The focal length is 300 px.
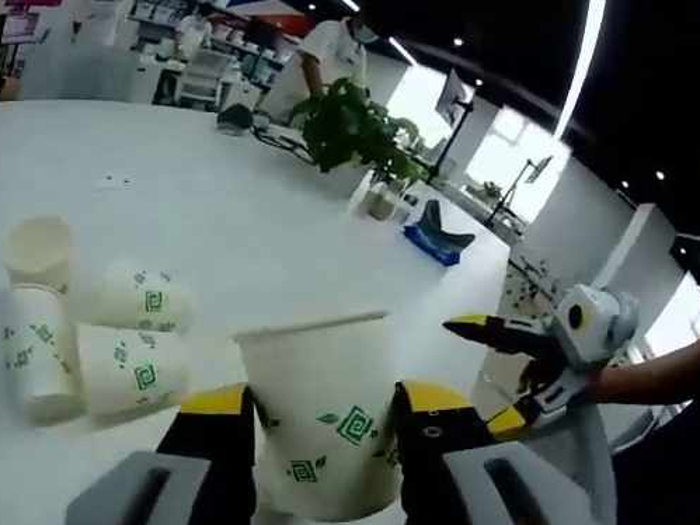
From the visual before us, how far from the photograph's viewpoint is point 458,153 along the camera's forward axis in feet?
16.873

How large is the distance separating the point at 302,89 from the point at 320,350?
1498mm

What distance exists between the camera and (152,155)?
1.625 ft

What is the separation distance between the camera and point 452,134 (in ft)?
6.710

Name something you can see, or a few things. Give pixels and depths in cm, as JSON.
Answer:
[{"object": "paper cup", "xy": [320, 404], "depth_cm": 9.0}]

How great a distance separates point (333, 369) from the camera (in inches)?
3.70

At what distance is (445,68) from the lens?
471.7 centimetres

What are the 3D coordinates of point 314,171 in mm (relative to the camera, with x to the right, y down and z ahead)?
(-108, -284, 900)

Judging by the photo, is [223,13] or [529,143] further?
[529,143]

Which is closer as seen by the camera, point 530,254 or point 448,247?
point 448,247

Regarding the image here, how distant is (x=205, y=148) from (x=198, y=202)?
300mm

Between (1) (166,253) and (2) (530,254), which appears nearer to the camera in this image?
(1) (166,253)

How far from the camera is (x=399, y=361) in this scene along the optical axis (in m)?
0.384

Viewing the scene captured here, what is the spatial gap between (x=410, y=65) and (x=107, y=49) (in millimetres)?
6050

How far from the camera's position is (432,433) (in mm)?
72

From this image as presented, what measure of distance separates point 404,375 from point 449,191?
11.014 ft

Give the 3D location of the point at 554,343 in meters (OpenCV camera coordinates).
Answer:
(0.218, 0.087, 0.252)

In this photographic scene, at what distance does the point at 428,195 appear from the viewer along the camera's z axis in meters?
1.586
